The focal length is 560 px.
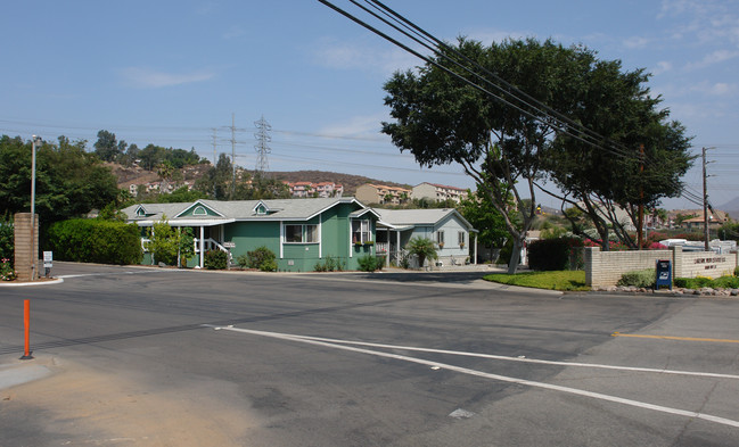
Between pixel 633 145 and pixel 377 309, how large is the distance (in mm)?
21530

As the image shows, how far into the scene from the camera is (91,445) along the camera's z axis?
5.89 m

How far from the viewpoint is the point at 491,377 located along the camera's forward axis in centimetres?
873

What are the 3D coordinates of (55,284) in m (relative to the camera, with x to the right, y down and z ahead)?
(-13.61, 2.66, 24.17)

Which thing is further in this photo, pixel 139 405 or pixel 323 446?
pixel 139 405

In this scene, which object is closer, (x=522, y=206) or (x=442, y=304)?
(x=442, y=304)

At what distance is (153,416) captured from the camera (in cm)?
683

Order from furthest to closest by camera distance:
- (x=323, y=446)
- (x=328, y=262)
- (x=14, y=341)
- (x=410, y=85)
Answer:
(x=328, y=262), (x=410, y=85), (x=14, y=341), (x=323, y=446)

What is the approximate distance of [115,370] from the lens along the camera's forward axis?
30.2 feet

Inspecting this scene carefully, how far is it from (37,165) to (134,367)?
3712 centimetres

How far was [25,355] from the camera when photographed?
9984mm

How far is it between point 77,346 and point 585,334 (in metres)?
10.9

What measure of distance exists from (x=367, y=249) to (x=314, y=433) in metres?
34.8

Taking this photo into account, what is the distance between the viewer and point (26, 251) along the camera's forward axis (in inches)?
983

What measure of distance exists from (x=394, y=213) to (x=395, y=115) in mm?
23515

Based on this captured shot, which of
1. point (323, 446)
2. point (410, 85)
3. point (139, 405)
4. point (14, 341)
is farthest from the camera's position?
point (410, 85)

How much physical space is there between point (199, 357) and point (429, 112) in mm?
18545

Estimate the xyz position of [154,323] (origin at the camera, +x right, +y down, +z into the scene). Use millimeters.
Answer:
(-5379, 2504, 13945)

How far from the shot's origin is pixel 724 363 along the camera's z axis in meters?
9.77

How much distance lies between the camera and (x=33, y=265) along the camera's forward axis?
83.4 ft

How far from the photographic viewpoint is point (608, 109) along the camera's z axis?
1112 inches

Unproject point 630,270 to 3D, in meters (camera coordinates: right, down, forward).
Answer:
(11.26, 2.02, 24.09)

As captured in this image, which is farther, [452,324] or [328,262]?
[328,262]
